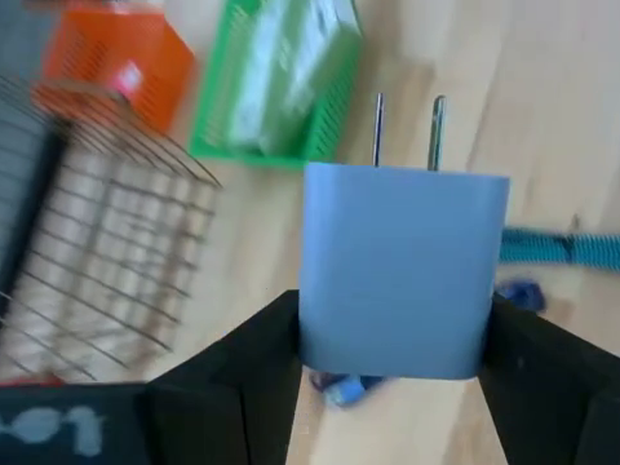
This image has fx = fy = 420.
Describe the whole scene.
Two dark gripper fingers hold a pale-blue, block-like object with two metal prongs in the foreground. Behind it is a blurry light wooden surface with a green basket, an orange basket and a wire rack or basket towards the left. A teal coiled or ridged item lies to the right, and some small blue items are partly hidden behind the held object.
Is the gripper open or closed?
The gripper is closed around an object.
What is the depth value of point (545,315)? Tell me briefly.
Somewhere near 24.5 cm.
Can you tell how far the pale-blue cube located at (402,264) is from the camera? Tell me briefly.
Estimated at 8.6 cm.
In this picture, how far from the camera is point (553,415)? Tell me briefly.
It's 6.5 cm away.
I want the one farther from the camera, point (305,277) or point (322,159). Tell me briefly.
Point (322,159) is farther.
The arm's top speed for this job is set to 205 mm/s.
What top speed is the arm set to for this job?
The arm's top speed is set to 205 mm/s.
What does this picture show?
A gripper with dark fingers holds a pale-blue block-shaped object with two metal prongs above a light wooden surface with baskets and other items on it.
